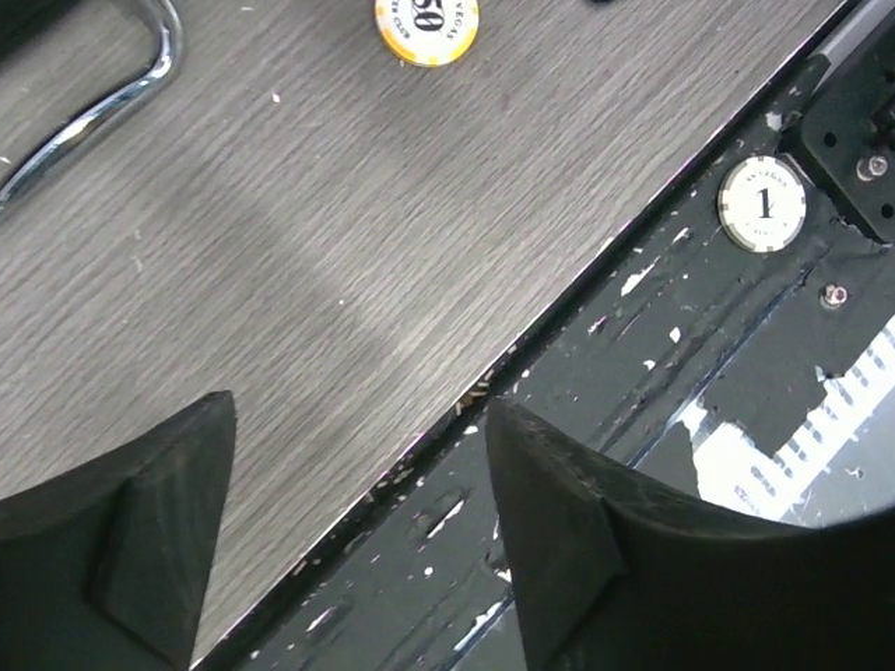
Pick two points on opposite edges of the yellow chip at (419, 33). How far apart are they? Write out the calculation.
Real span: about 3.7 cm
Opposite edges: (381, 33), (476, 33)
Apparent span = 476 - 381 = 95 px
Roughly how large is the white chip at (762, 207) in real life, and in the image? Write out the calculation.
Real span: about 4.0 cm
Opposite edges: (762, 157), (762, 252)
Apparent span = 252 - 157 = 95 px
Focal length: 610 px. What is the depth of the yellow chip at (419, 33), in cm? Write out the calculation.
Distance from the camera = focal length * real span / apparent span = 610 * 3.7 / 95 = 23.8 cm
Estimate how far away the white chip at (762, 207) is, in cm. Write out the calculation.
Distance from the camera = focal length * real span / apparent span = 610 * 4.0 / 95 = 25.7 cm
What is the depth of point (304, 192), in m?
0.221
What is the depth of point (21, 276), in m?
0.205
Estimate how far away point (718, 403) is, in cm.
24.7
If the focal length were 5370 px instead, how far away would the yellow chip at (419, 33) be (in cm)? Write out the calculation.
Distance from the camera = focal length * real span / apparent span = 5370 * 3.7 / 95 = 209.1 cm
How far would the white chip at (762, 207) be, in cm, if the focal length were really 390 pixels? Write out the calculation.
Distance from the camera = focal length * real span / apparent span = 390 * 4.0 / 95 = 16.4 cm
